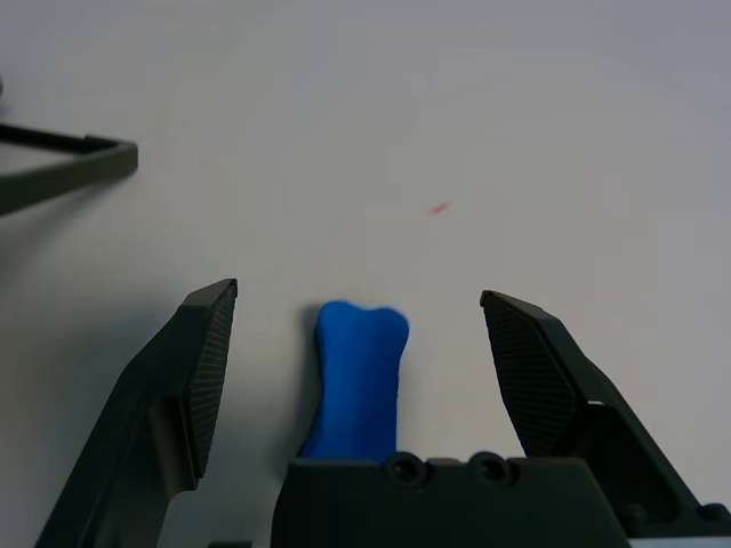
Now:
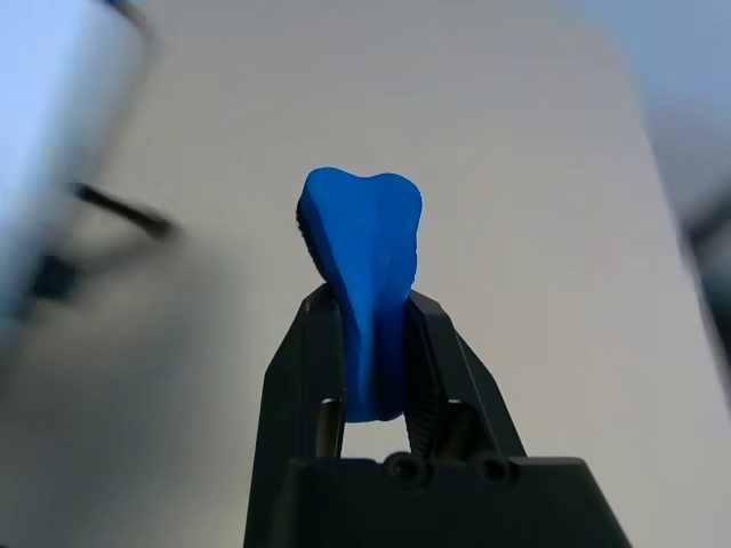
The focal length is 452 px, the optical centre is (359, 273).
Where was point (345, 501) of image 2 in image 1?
on the gripper
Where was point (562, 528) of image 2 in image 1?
on the gripper
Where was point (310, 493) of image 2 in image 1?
on the gripper
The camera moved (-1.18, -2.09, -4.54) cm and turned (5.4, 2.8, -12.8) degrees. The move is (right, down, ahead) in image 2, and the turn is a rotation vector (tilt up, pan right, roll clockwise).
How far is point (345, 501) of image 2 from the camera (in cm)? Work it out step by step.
Same point in image 1: it moves with the camera, so can't triangulate
Estimated depth ≈ 6.1 cm
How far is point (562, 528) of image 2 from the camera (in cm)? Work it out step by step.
Same point in image 1: it moves with the camera, so can't triangulate
Estimated depth ≈ 6.0 cm
